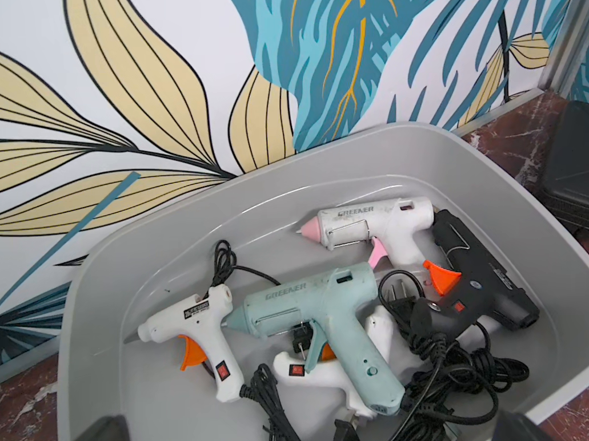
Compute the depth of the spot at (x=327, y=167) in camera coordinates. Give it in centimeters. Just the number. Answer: 48.4
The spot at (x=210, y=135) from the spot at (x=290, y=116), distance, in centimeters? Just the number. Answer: 9.8
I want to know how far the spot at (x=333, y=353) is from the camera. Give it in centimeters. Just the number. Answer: 39.1
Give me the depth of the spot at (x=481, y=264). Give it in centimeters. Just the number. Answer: 40.5
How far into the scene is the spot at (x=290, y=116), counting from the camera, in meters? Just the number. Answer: 0.452
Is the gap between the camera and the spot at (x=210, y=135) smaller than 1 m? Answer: Yes
